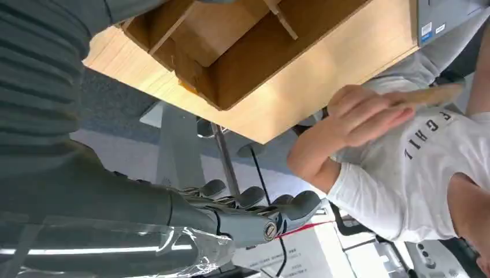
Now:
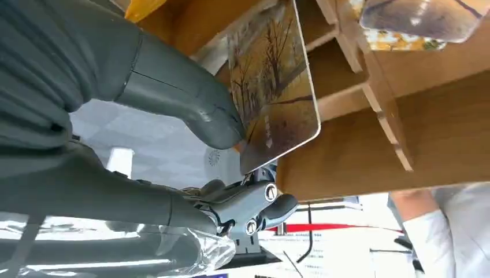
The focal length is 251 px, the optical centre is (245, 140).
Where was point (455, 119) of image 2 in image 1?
out of view
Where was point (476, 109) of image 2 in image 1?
out of view
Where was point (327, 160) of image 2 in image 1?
[244, 66]
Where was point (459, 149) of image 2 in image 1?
[320, 13]
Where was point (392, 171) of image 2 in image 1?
[287, 48]
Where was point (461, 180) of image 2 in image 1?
[327, 30]
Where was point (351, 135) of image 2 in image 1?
[255, 41]
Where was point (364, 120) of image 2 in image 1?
[261, 27]
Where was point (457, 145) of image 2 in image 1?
[318, 11]
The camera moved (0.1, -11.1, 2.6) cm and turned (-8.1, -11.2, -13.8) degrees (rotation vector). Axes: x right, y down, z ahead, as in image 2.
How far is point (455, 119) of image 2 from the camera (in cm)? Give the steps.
In image 1: out of view, so can't triangulate
Depth: about 14.5 cm
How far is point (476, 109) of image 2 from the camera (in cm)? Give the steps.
In image 1: out of view, so can't triangulate
Depth: about 13.9 cm
